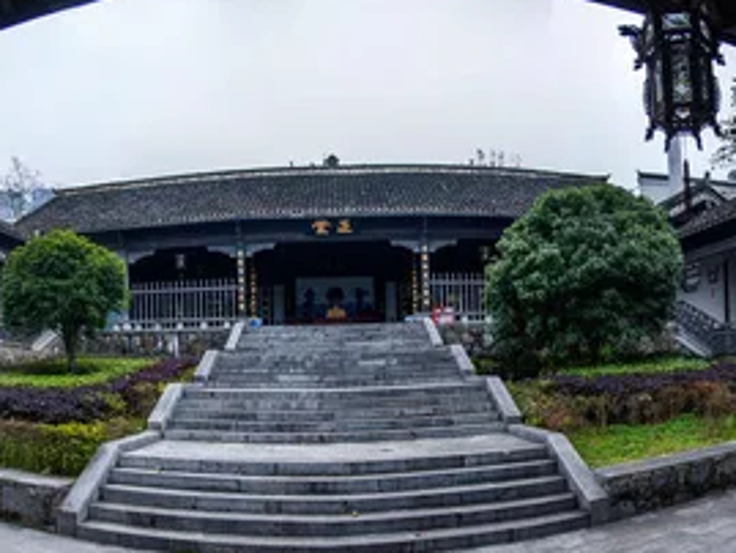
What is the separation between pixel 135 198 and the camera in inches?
968

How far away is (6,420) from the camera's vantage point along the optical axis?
326 inches

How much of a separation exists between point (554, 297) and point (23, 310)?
1114 centimetres

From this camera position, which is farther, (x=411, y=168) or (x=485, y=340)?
(x=411, y=168)

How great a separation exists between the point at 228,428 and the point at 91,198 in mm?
19153

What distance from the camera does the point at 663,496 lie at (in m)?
6.12

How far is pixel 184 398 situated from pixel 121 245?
1265 cm

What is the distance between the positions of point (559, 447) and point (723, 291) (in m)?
13.2

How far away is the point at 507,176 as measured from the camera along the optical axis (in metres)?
25.8

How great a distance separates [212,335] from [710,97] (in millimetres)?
14411

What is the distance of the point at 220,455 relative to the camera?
693 centimetres

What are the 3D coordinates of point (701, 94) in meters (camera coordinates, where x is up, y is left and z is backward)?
(0.99, -1.83, -3.74)

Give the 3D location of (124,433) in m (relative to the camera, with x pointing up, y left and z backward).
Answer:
(-1.97, 3.04, -8.03)

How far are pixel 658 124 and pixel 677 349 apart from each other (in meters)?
13.9

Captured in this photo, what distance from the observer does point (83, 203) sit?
24.7 metres

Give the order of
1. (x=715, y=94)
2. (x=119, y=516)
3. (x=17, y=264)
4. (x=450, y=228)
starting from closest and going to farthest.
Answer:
(x=715, y=94) → (x=119, y=516) → (x=17, y=264) → (x=450, y=228)

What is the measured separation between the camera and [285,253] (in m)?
23.0

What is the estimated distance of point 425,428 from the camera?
8596 millimetres

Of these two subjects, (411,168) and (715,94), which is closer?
(715,94)

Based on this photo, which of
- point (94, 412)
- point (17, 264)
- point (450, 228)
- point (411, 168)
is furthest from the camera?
point (411, 168)

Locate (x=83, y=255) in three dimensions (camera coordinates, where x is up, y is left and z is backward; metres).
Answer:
(0.44, 6.47, -14.79)

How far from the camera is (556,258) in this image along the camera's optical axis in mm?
12403

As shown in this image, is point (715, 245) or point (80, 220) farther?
point (80, 220)
